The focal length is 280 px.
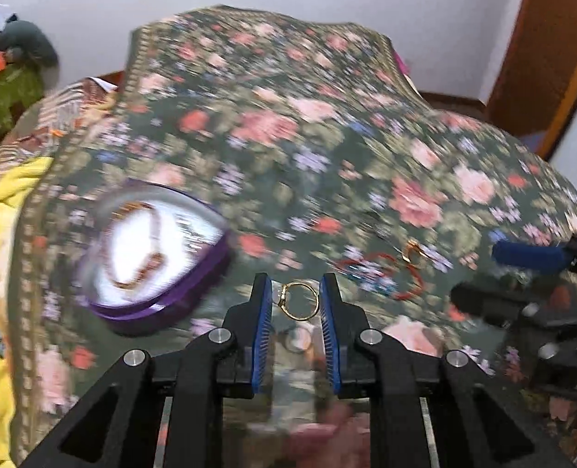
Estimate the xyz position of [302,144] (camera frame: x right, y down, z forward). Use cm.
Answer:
(1.2, -8.0, 24.3)

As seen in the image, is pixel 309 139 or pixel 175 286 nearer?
pixel 175 286

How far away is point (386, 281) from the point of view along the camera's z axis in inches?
7.42

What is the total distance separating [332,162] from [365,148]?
4.3cm

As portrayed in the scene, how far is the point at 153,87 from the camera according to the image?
427mm

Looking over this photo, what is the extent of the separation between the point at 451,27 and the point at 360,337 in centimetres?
209.0

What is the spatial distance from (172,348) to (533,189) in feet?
1.050

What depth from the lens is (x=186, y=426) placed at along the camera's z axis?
4.6 centimetres

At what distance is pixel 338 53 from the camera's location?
621 mm

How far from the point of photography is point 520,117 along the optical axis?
1.378 meters

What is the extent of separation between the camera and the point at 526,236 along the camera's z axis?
0.555 feet

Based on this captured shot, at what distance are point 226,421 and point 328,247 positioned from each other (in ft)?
0.446

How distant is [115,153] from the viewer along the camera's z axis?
242 millimetres

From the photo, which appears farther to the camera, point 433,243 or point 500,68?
point 500,68

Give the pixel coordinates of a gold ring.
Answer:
(299, 301)

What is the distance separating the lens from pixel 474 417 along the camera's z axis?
43 mm

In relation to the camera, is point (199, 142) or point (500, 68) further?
point (500, 68)

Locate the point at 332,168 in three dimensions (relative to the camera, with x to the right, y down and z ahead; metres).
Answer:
(0.038, -0.057, 0.241)
